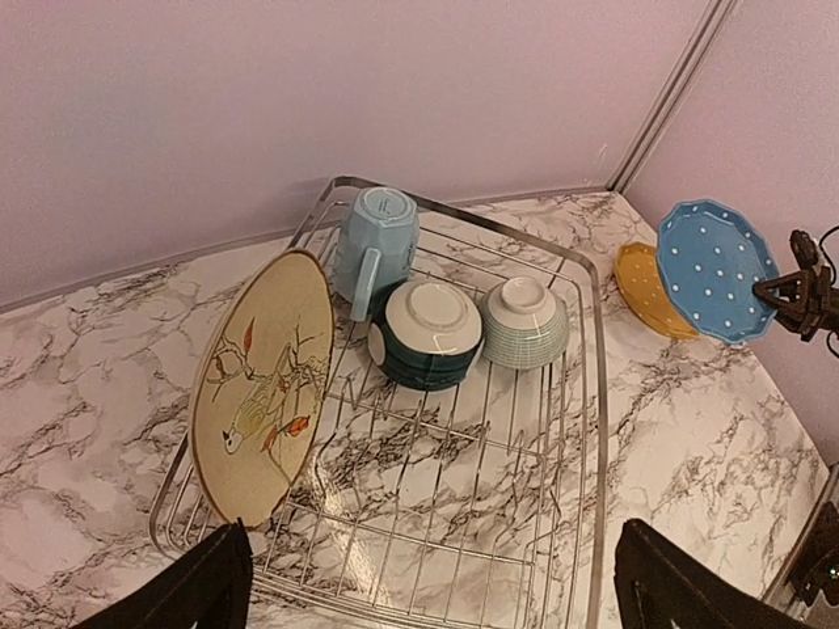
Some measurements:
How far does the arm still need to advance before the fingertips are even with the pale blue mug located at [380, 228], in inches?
12.8 inches
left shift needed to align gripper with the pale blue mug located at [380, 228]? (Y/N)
Y
